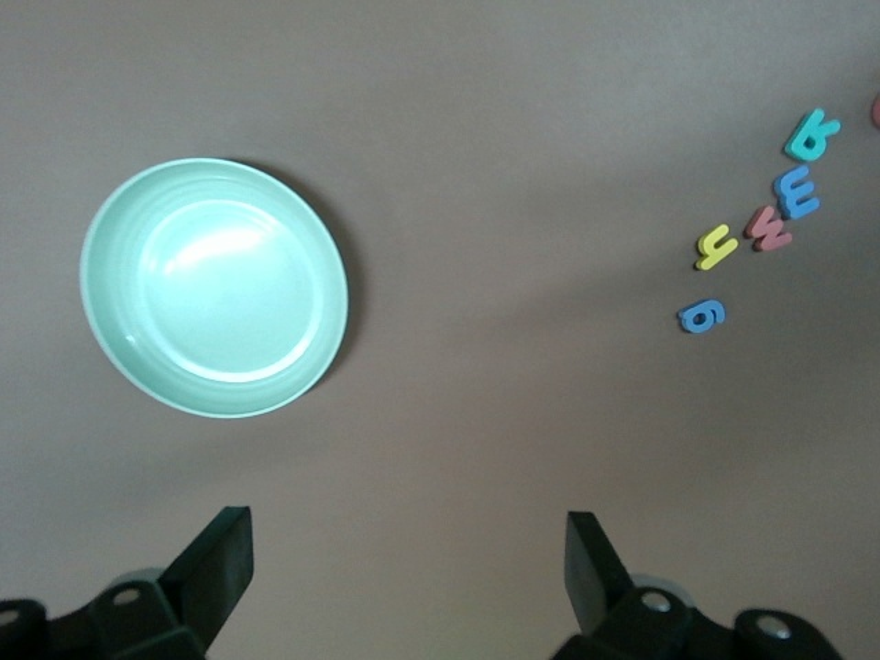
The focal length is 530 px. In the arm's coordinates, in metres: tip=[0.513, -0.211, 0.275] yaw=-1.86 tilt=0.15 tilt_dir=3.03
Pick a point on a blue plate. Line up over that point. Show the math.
Blue plate: at (212, 275)
Going straight down, the gripper lands at: (422, 333)
Gap right in the image ≈ -0.163 m
Gap up in the image ≈ 0.052 m
Image right, in the arm's axes = (cos(yaw), sin(yaw)) = (cos(-1.86), sin(-1.86)) = (-0.285, -0.958)
Image up, in the arm's axes = (-sin(yaw), cos(yaw)) = (0.958, -0.285)
Move = gap right · image right + gap up · image up = -0.163 · (-0.285, -0.958) + 0.052 · (0.958, -0.285) = (0.096, 0.141) m
New position = tip + move = (0.513, -0.211) + (0.096, 0.141) = (0.609, -0.070) m
Distance to move = √(0.096² + 0.141²) = 0.171 m
Lined up before the move (within 0.02 m)? 0.171 ≥ 0.02, so no
